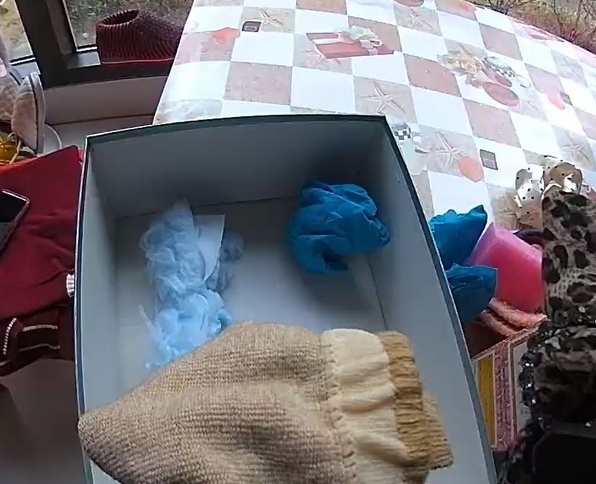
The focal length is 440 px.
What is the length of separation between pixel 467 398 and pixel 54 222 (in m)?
0.608

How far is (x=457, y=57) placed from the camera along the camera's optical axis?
0.519 meters

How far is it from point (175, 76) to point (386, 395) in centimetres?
43.6

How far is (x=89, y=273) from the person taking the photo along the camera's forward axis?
23.4cm

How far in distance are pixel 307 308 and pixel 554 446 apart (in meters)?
0.248

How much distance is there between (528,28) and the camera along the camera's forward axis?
1.934 feet

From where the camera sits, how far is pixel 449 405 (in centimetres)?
23.5

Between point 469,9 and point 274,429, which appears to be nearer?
point 274,429

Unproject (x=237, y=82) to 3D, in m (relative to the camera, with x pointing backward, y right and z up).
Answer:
(-0.432, -0.062, 0.168)

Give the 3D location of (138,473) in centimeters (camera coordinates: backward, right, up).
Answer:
(-6.6, -2.9, -3.9)

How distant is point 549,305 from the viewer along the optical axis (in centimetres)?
10.8

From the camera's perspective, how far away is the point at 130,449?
0.068 metres

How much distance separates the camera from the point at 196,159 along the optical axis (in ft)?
0.994

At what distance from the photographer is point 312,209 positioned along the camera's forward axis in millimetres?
303

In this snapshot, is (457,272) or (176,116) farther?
(176,116)

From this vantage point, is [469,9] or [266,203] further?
[469,9]

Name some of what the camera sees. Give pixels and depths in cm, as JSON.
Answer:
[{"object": "open grey box", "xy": [245, 145], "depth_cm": 30.0}, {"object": "beige knitted hat", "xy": [266, 445], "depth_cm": 7.1}]

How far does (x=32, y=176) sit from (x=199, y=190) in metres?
0.481
